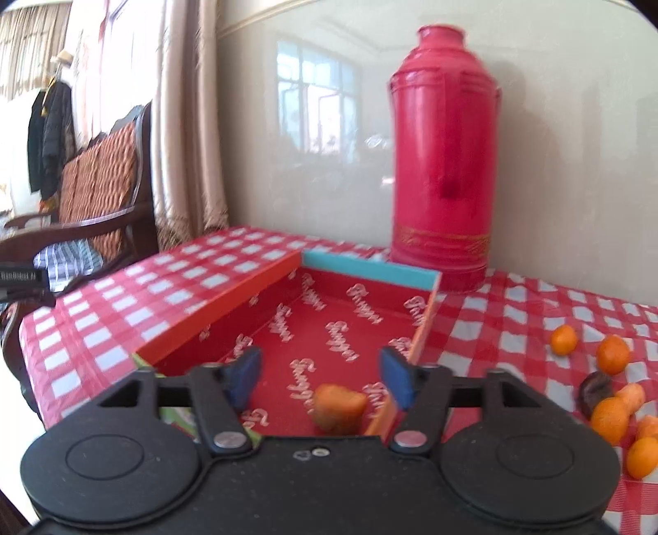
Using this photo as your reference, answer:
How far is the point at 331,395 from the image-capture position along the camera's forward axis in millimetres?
190

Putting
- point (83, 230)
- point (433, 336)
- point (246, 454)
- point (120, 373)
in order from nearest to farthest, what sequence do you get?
point (246, 454) → point (120, 373) → point (433, 336) → point (83, 230)

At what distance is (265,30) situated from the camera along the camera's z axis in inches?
20.91

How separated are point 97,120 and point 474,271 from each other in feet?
6.762

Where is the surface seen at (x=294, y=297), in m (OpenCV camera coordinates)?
(-0.033, 0.021, 0.366)

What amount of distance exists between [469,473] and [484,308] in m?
0.340

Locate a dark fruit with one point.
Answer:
[594,391]

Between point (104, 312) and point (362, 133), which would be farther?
point (362, 133)

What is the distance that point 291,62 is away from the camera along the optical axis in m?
0.535

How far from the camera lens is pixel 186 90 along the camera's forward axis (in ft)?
1.956

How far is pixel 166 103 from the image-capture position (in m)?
0.571

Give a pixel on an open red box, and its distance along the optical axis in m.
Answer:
(329,329), 0.311 m

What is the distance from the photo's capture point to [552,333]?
272 mm

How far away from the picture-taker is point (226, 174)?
74.7 centimetres

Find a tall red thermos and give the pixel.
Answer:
(444,164)

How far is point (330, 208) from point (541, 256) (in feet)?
1.355

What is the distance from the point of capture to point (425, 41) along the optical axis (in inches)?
11.59

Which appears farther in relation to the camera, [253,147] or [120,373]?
[253,147]

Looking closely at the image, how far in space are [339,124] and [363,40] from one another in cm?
18.2

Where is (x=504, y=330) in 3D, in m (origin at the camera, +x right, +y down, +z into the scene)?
(0.201, 0.056, 0.292)
